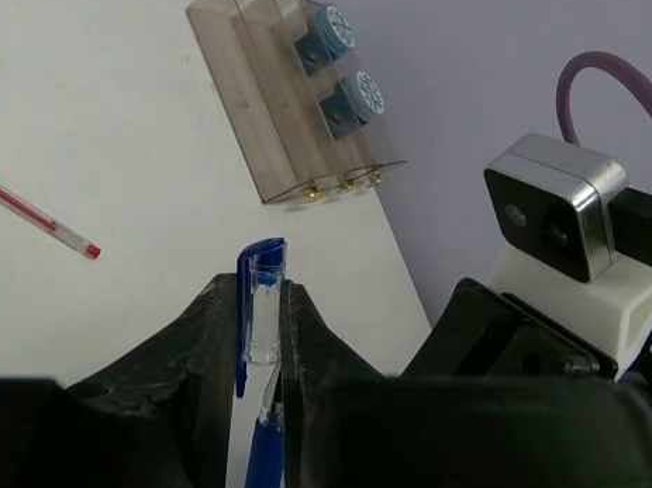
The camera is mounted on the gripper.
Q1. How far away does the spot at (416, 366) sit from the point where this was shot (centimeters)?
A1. about 20.6cm

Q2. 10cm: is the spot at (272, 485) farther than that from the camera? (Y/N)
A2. Y

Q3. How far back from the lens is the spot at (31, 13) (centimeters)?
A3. about 39.0cm

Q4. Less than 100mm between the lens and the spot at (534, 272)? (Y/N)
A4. N

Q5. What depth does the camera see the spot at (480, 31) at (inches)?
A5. about 28.0in

